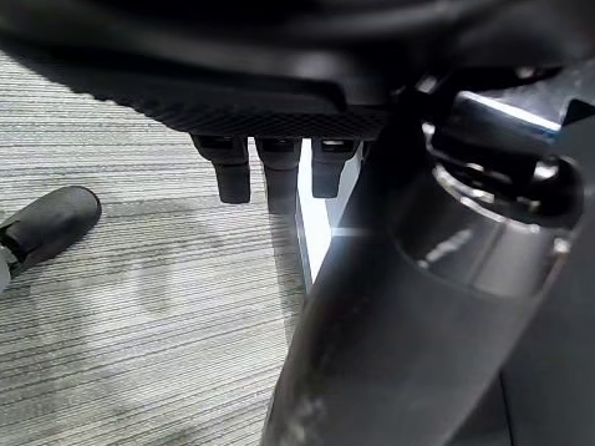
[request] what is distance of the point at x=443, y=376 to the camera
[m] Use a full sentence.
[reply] The point at x=443, y=376 appears at a camera distance of 0.065 m.
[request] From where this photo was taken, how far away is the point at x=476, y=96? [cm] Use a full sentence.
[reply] The z-distance from the camera to the point at x=476, y=96 is 5.8 cm.
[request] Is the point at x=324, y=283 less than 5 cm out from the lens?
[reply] Nope.
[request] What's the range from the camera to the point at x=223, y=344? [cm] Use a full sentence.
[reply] The point at x=223, y=344 appears at a camera distance of 63.2 cm.
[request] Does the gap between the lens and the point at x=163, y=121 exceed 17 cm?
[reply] Nope.
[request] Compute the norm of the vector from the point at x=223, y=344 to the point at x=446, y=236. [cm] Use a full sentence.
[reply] The distance from the point at x=223, y=344 to the point at x=446, y=236 is 62.2 cm.
